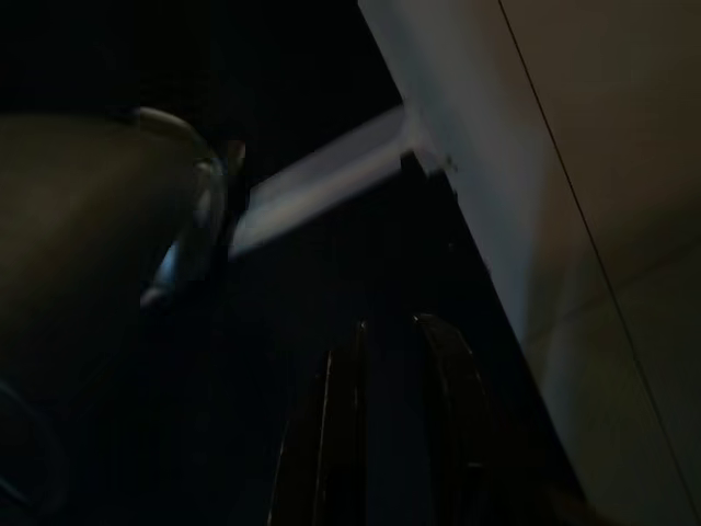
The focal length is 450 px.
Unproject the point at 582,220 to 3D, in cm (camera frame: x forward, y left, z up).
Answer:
(69.9, -37.0, 5.9)

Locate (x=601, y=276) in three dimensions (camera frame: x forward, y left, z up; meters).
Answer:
(0.717, -0.412, -0.031)

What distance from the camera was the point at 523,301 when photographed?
67.8 cm

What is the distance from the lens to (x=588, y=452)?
30.02 inches

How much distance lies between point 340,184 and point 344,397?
1.802 feet

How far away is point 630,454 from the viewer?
0.78 metres

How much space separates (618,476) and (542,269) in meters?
0.42

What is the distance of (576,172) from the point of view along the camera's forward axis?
686 millimetres

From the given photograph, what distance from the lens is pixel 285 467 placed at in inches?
2.62

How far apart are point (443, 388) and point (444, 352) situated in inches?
0.42

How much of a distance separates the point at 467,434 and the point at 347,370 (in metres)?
0.03

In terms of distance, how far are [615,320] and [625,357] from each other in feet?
0.24

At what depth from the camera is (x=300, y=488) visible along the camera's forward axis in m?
0.06

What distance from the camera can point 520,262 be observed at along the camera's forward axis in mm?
671

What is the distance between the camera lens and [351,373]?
83mm

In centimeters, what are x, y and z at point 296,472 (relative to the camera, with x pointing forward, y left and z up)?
(6.4, 0.8, -3.1)

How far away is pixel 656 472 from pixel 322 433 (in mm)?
982

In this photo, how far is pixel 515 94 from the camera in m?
0.64
